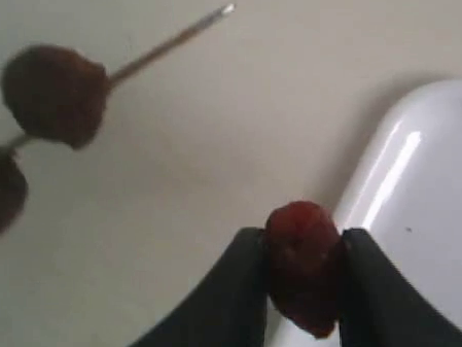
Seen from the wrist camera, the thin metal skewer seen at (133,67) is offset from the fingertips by 0.09 metres to the left.
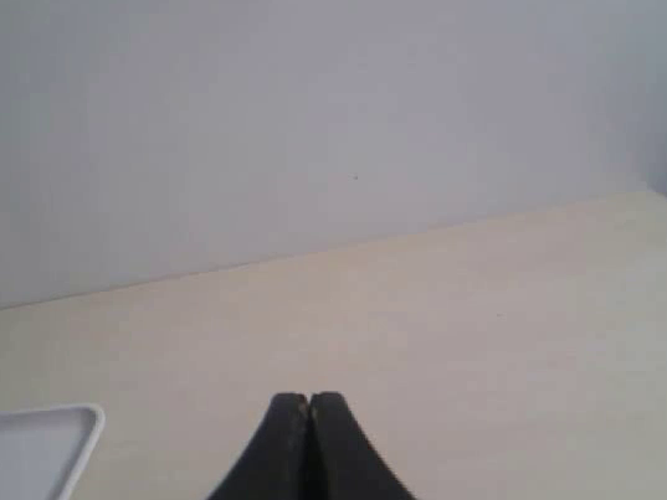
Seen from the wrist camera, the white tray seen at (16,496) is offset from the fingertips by 0.20 metres to the left.
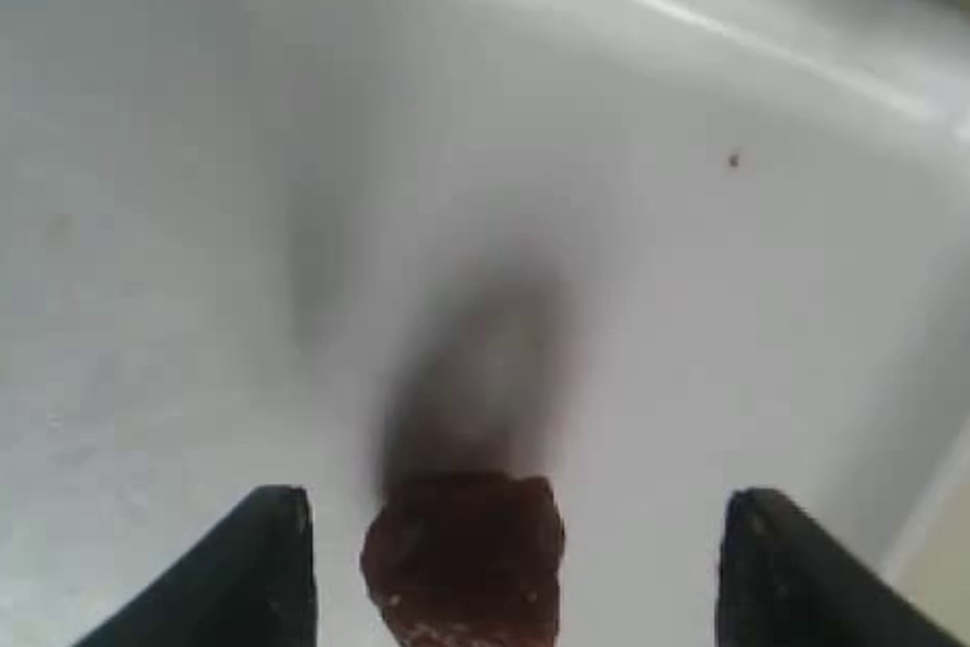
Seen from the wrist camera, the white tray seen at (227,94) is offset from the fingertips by 0.03 metres to the left.
